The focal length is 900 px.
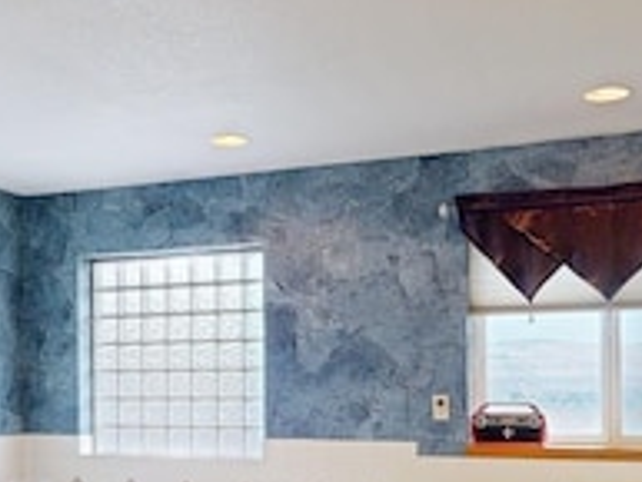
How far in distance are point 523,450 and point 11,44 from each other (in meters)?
2.75

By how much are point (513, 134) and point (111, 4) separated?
2.07 metres

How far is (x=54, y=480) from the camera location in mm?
4731

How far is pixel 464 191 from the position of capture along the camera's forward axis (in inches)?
171

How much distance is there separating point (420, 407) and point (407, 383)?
13 cm

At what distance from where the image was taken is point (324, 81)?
3.33 m

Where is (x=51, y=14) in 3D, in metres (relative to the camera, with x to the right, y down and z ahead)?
(-0.79, -0.64, 2.66)

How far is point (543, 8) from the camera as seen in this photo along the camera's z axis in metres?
2.76

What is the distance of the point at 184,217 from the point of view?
4752 millimetres

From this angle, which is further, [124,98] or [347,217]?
[347,217]

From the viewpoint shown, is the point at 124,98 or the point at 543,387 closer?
the point at 124,98

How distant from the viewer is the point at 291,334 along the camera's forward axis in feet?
14.8

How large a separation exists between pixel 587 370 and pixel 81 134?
8.15 ft

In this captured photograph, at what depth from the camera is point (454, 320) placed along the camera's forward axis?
428 cm

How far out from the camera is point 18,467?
4.75 metres

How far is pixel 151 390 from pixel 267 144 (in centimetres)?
156

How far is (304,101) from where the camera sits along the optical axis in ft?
11.6

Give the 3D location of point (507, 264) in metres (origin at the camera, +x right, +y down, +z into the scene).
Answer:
(0.84, 0.13, 4.21)

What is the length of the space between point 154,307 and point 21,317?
2.61 ft

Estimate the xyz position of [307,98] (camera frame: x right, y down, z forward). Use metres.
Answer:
(-0.06, -0.52, 3.51)
